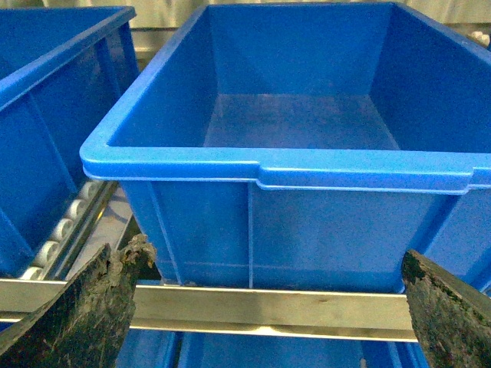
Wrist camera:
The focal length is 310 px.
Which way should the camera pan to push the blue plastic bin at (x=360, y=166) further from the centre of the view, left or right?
Left.
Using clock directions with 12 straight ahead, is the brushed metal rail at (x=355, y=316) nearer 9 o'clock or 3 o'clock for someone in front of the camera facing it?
9 o'clock.
